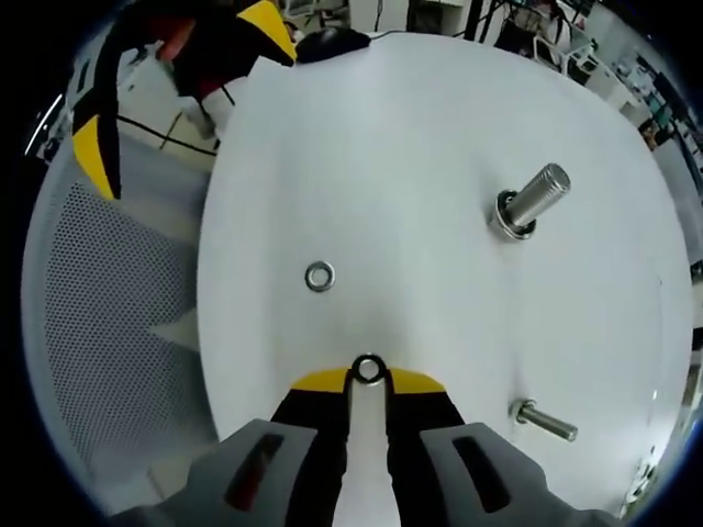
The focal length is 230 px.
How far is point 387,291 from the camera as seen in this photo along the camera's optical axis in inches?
5.40

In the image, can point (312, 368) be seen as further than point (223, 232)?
No

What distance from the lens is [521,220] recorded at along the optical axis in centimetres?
11.9

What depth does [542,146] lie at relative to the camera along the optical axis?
16.1cm

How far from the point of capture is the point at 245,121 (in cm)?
18.3

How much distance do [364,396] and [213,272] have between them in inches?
5.24

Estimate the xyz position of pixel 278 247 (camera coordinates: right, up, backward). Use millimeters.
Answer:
(-54, 14, -147)

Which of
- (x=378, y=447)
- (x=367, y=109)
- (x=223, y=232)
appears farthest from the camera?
(x=367, y=109)

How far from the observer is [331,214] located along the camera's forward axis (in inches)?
5.92

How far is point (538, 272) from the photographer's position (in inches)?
5.26

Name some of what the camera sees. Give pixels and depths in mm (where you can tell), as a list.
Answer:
- white table (416,132): 165 mm
- large upright bolt (529,202): 103 mm
- small upright bolt (542,422)
- small washer (369,367): 126 mm

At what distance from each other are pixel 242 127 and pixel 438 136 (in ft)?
0.610

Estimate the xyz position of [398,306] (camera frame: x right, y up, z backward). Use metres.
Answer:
(0.023, -0.022, -0.135)

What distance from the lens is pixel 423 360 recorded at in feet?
0.416

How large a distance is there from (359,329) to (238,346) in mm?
81

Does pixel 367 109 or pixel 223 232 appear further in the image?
pixel 367 109

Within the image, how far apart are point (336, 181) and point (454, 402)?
16.7cm

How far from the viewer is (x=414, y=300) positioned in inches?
5.32
